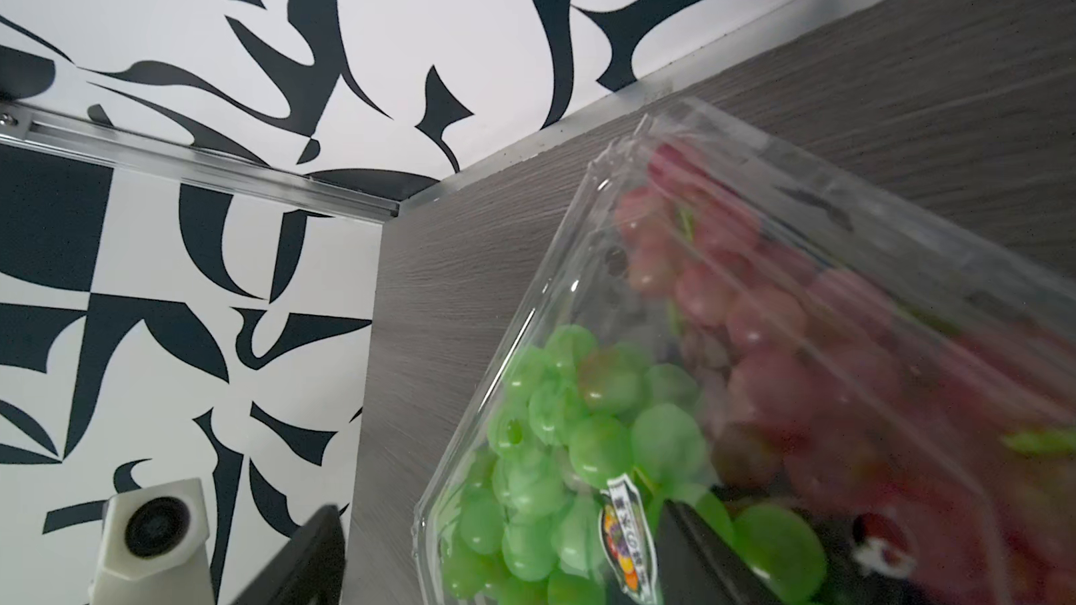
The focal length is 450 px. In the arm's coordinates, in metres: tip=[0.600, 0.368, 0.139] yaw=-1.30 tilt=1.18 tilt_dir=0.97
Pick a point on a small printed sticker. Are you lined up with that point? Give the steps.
Small printed sticker: at (628, 528)
Going straight down, the gripper lands at: (514, 523)
Offset right in the picture ≈ 0.001 m
Offset up in the picture ≈ -0.004 m
Picture right, in the arm's axes = (cos(yaw), sin(yaw)) = (cos(-1.30), sin(-1.30)) = (0.267, -0.964)
Picture up, in the arm's axes = (-sin(yaw), cos(yaw)) = (0.964, 0.267)
Move = offset right · picture right + offset up · picture up = 0.001 · (0.267, -0.964) + (-0.004) · (0.964, 0.267) = (-0.004, -0.002) m
Goal = tip + move = (0.600, 0.368) + (-0.004, -0.002) = (0.596, 0.366) m
Distance to move = √((-0.004)² + (-0.002)²) = 0.004 m
Lined up (within 0.02 m)? 0.004 < 0.02, so yes
